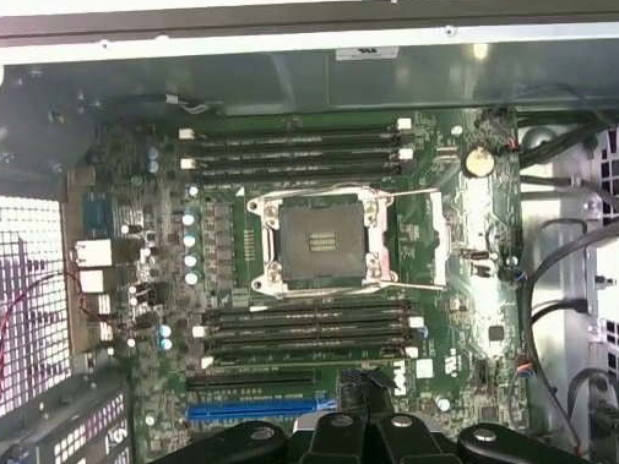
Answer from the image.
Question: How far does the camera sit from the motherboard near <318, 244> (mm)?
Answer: The motherboard near <318, 244> lies at roughly 340 millimetres from the camera.

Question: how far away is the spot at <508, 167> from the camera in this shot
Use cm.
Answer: In camera coordinates, the spot at <508, 167> has a depth of 33.6 centimetres.

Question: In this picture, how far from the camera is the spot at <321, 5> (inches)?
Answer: The distance between the lens and the spot at <321, 5> is 7.6 inches.

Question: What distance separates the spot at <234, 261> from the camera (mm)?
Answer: The distance from the camera to the spot at <234, 261> is 344 millimetres.

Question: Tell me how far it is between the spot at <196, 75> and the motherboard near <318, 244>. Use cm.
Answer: Going straight from the spot at <196, 75> to the motherboard near <318, 244> covers 13.9 centimetres.

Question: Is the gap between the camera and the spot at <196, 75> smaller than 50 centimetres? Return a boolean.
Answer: True

